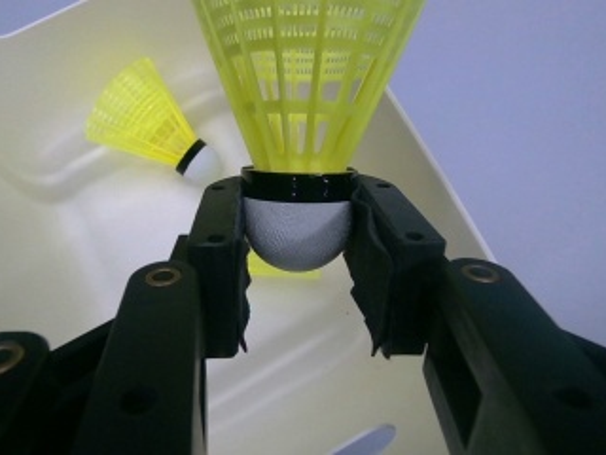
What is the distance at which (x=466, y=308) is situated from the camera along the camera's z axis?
0.232 ft

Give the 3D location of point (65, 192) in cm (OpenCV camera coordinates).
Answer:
(-16.4, -2.4, 26.9)

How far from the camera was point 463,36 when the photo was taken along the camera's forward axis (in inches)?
12.60

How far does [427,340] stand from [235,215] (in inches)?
1.92

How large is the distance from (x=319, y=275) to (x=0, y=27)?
224 millimetres

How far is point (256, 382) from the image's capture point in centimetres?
25.7

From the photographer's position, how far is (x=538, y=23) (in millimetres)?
327

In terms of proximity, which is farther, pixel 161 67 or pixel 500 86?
pixel 500 86

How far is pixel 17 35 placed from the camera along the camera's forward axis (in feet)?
0.658

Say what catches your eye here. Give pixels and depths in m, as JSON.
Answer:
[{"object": "held shuttlecock", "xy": [303, 105], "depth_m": 0.095}]

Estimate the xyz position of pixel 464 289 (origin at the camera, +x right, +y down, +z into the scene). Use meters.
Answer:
(0.028, 0.011, 0.075)

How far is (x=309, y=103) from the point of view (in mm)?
95

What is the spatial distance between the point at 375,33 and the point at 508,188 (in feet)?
0.806

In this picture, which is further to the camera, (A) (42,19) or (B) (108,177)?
(B) (108,177)

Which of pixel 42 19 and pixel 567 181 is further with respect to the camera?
pixel 567 181

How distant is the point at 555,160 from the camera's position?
12.06 inches

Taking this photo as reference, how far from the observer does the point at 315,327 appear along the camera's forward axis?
0.266m

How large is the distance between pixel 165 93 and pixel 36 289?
15.3cm
